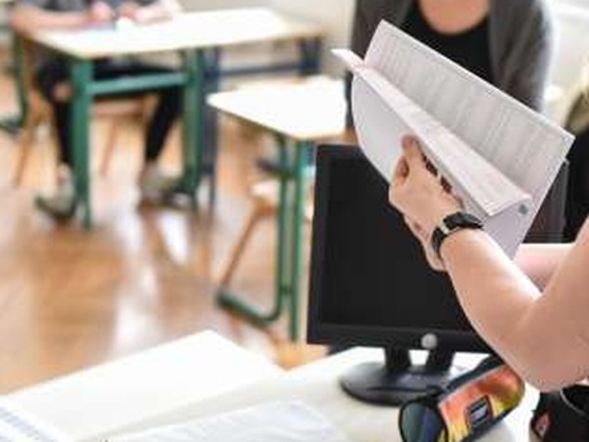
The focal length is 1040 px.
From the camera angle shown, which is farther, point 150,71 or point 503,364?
point 150,71

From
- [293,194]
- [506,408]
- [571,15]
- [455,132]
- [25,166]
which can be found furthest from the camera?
[25,166]

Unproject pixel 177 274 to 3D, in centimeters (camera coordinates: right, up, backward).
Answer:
(-44, -20, -398)

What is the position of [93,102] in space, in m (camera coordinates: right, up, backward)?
(-0.87, 0.52, -4.69)

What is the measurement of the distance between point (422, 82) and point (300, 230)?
2403mm

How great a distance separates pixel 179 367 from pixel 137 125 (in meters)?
3.86

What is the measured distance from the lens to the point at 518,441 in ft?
4.56

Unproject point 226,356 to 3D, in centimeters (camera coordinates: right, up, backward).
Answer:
(-14, -28, -216)

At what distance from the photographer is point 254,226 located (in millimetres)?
3829

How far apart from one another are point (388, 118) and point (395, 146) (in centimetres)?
3

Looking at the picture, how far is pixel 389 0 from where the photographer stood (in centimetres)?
241

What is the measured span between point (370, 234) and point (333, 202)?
0.23 ft

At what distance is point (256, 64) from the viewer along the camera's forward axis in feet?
19.0

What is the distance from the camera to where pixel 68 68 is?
4559mm

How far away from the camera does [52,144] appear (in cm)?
549

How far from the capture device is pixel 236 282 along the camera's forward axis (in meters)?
3.93

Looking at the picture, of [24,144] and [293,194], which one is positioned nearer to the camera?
[293,194]

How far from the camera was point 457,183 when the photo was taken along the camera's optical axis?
38.2 inches

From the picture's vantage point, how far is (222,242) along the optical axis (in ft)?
14.1

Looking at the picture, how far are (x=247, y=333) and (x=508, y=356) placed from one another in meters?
2.67

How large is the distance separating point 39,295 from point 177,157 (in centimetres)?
183

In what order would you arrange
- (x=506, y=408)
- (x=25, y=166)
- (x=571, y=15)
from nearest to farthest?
(x=506, y=408) < (x=571, y=15) < (x=25, y=166)

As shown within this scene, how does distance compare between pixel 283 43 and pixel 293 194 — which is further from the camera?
pixel 283 43
